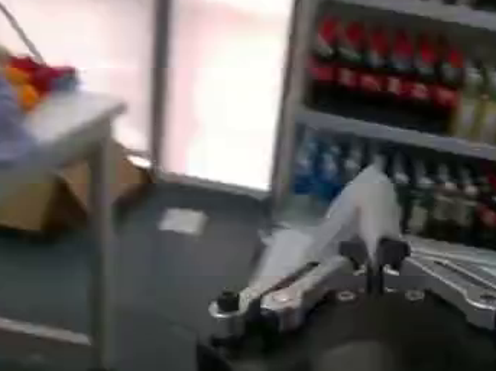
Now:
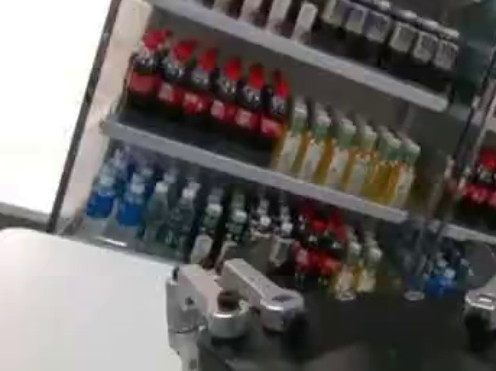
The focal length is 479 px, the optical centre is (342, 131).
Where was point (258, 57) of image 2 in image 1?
[425, 28]
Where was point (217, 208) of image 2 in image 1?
[403, 177]
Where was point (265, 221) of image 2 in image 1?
[449, 186]
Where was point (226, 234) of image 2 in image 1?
[413, 200]
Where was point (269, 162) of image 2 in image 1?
[448, 129]
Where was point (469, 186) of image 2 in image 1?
out of view
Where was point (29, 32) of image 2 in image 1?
[217, 35]
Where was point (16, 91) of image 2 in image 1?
[214, 88]
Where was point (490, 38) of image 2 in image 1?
out of view
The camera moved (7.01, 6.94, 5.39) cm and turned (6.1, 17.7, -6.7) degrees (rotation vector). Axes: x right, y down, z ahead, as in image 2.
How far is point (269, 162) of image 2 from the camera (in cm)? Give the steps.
In image 1: (448, 129)
Lens distortion: small
Without the rotation = (448, 129) rotated by (-6.1, -17.7, 6.7) degrees = (295, 184)
Shift in x = 295 − 269 = 26 px
Pixels from centre = 295 − 342 = -47 px
Depth = (focal length × move right − pixels from centre × move ahead) ÷ shift = (479 × 7.01 − (-47) × 5.39) ÷ 26 = (3357.79 − (-253.33)) ÷ 26 = 3611.12 ÷ 26 = 138.9 cm
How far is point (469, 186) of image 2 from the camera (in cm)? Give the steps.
In image 1: out of view, so can't triangulate
Depth by eye ≈ 149.5 cm
